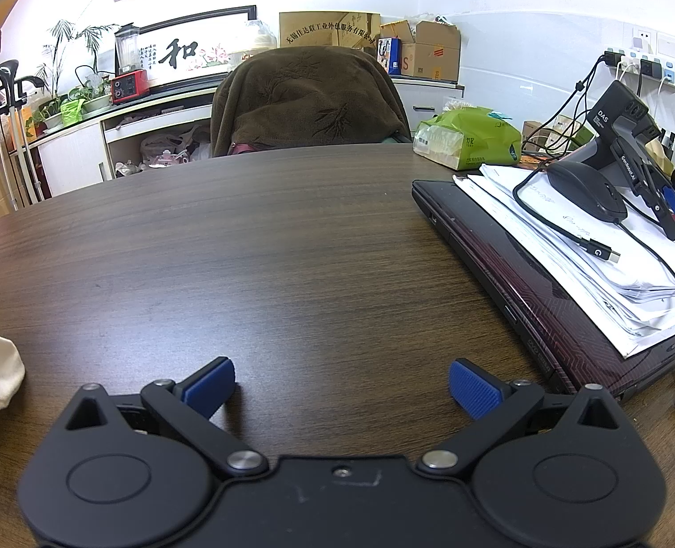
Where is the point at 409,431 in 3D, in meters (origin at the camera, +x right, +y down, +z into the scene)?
(0.032, 0.070, 0.134)

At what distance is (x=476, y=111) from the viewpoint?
16.15 inches

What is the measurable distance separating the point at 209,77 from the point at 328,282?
6.517ft

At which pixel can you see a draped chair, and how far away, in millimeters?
(307, 100), 938 millimeters

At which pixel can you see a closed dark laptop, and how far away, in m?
[534,299], 0.162 m

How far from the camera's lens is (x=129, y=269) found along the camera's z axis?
0.238m

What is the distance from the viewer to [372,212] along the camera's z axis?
305 mm

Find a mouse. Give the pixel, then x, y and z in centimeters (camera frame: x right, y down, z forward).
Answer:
[587, 190], at (22.4, -7.8, 23.2)

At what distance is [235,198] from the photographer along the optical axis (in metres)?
0.338

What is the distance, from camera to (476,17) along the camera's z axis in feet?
3.670

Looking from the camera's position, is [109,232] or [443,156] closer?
[109,232]

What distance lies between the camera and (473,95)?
4.347 ft

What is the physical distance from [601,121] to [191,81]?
6.604 feet

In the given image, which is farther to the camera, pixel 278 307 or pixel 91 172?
pixel 91 172

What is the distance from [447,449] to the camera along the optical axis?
0.059 metres

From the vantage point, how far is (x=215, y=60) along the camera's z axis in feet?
5.195

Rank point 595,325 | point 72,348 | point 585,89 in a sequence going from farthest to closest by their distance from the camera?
point 585,89, point 72,348, point 595,325

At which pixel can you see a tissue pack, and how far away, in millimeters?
[467, 142], 388 millimeters

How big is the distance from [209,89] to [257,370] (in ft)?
4.927

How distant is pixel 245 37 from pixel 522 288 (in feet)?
5.933

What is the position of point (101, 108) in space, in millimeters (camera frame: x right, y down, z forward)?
(-1219, -865, 1234)
